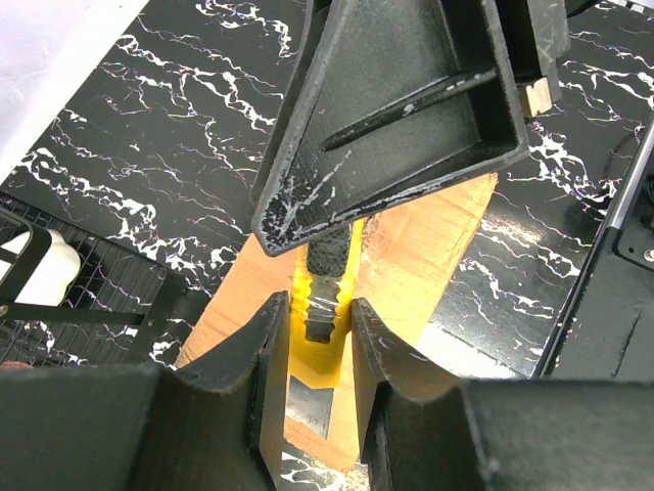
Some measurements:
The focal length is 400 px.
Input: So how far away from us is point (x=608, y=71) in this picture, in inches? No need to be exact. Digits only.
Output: 21
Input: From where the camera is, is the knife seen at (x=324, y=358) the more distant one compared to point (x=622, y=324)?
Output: No.
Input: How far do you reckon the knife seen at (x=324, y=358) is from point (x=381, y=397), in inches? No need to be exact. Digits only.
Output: 3
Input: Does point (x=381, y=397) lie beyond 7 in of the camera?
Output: No.
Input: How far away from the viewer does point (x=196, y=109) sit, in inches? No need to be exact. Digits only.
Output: 21
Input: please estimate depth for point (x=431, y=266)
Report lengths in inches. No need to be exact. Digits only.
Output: 12
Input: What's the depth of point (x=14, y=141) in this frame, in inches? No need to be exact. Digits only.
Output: 21
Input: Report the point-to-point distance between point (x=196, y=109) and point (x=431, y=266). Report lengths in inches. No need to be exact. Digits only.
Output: 16
